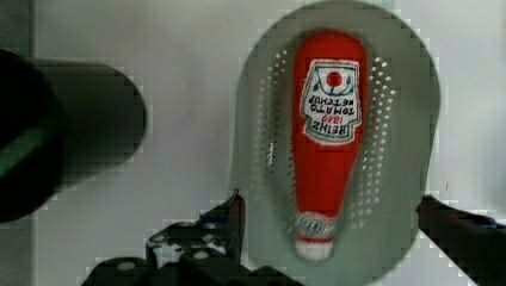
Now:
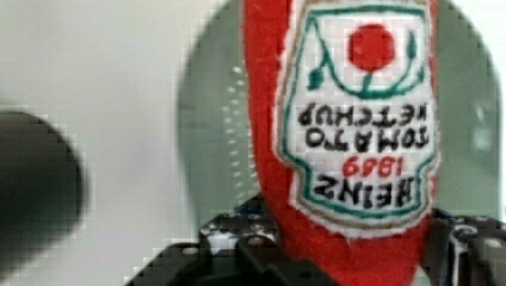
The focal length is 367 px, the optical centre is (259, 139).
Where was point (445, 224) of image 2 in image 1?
on the gripper
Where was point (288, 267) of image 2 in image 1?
on the gripper
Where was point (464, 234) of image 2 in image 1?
on the gripper
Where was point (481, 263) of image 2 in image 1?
on the gripper
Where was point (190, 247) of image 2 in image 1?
on the gripper
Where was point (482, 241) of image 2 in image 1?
on the gripper
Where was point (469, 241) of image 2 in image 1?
on the gripper
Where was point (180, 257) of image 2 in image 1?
on the gripper
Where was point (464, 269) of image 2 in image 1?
on the gripper
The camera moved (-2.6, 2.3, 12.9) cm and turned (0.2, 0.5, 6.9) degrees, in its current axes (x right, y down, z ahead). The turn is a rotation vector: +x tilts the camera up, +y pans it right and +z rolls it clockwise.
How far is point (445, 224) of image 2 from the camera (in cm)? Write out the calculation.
Match in image 1: it moves with the camera, so can't triangulate
Depth by eye ≈ 12.7 cm
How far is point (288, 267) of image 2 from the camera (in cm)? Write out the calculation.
Match in image 1: it moves with the camera, so can't triangulate
Depth by eye ≈ 8.8 cm
